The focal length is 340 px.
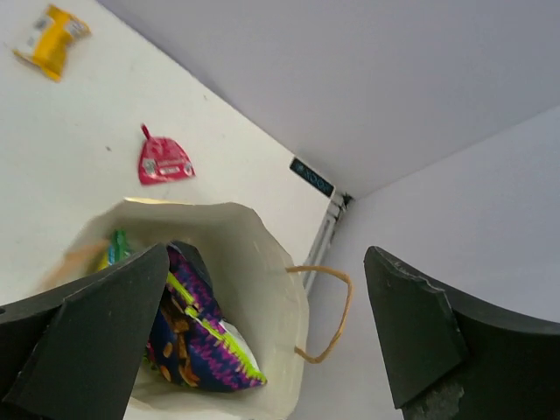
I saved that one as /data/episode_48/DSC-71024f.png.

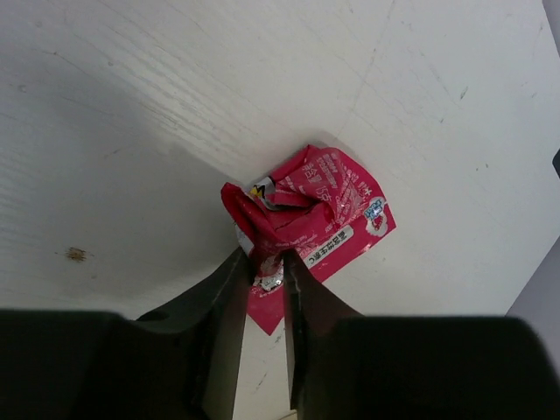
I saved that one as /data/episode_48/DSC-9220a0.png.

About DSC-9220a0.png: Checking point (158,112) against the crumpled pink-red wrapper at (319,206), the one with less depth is point (158,112).
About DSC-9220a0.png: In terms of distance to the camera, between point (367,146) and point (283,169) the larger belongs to point (367,146).
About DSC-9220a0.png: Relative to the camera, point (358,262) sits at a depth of 0.196 metres.
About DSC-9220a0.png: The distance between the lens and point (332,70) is 0.138 metres.
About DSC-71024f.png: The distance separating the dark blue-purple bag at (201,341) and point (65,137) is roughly 0.389 metres.
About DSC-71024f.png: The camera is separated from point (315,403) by 0.492 metres.
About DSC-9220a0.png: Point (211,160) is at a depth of 0.127 metres.
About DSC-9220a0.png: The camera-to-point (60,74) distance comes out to 0.095 metres.
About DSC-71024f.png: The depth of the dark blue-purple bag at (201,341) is 0.325 metres.
